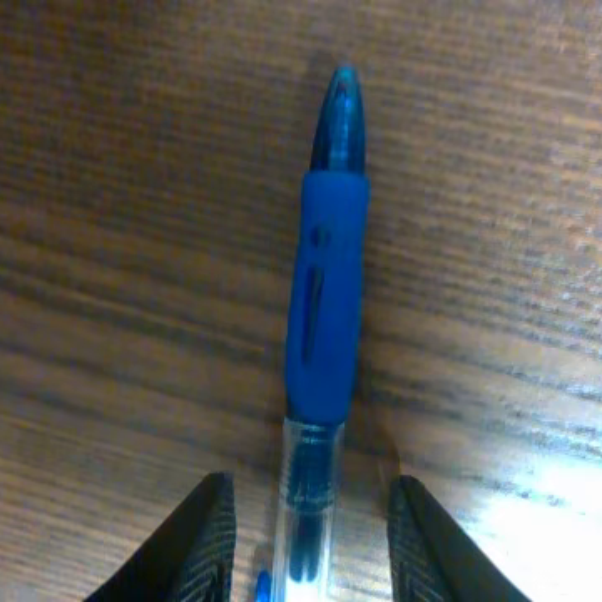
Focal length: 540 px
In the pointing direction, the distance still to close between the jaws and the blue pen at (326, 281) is 0.8 centimeters.
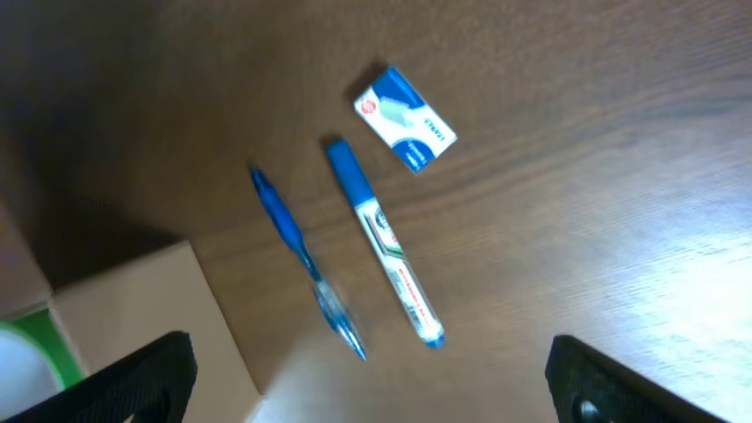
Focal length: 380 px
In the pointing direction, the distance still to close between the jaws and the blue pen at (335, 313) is 13.0 centimeters.
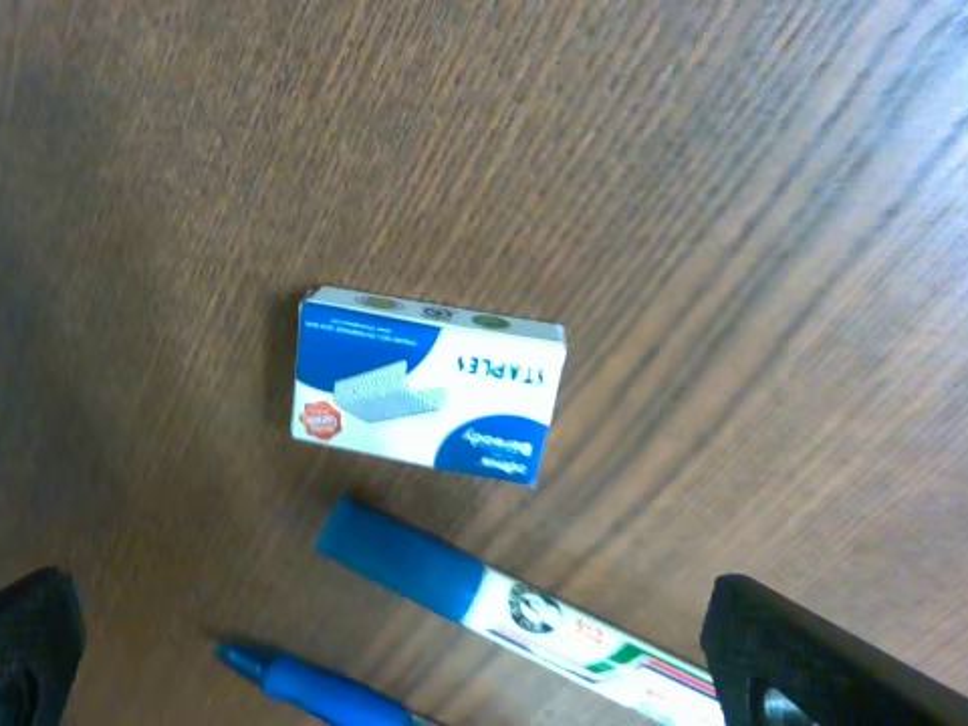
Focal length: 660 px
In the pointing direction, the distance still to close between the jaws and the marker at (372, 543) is 4.7 centimeters.
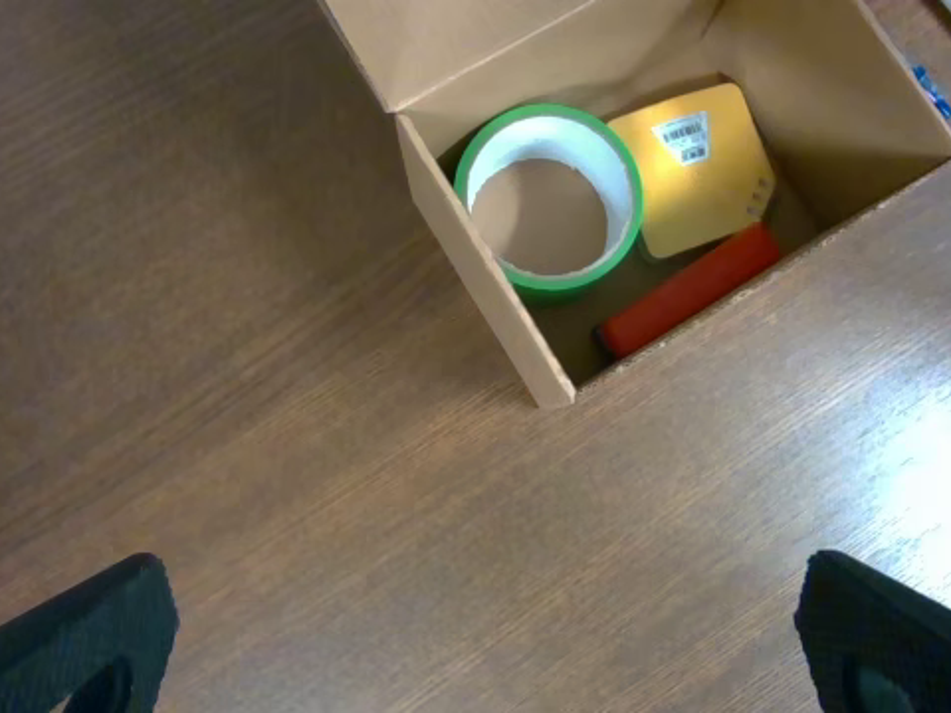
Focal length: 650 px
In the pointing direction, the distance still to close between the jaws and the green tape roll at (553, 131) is 26.4 centimeters.
